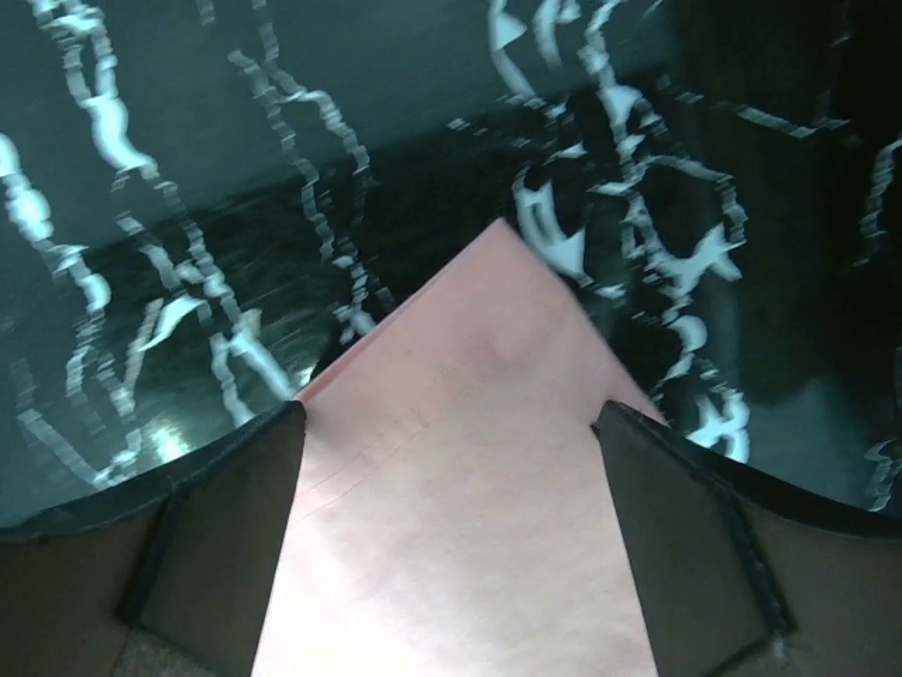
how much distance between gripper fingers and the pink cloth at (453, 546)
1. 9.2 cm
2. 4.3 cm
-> 2. 4.3 cm
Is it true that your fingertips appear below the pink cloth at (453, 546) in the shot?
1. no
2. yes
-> 1. no
